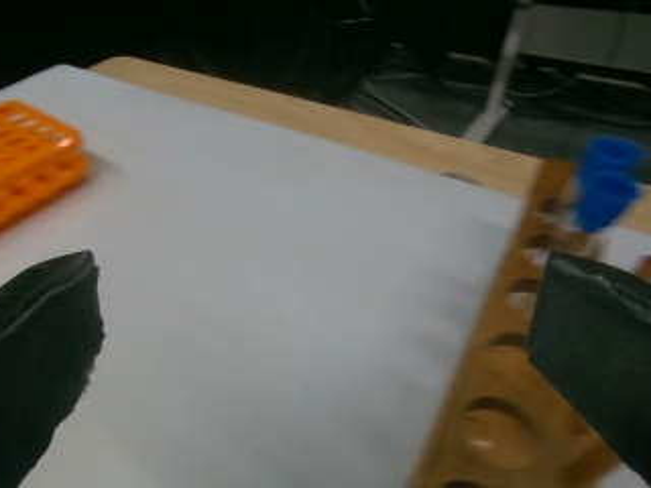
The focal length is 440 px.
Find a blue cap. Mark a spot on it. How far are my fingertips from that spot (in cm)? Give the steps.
Where the fingertips would meet: at (302, 269), depth ≈ 11.2 cm
Blue cap: at (609, 188), depth ≈ 15.7 cm
Forward = object depth − fingertip depth = 15.7 − 11.2 = 4.5 cm
Right of the fingertips ≈ 11.4 cm
Down from the fingertips ≈ -2.6 cm
Total distance = √(forward² + right² + down²) = √(4.5² + 11.4² + (-2.6)²) = 12.5 cm
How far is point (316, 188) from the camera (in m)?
0.37
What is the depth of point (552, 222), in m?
0.20
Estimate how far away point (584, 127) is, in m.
1.54
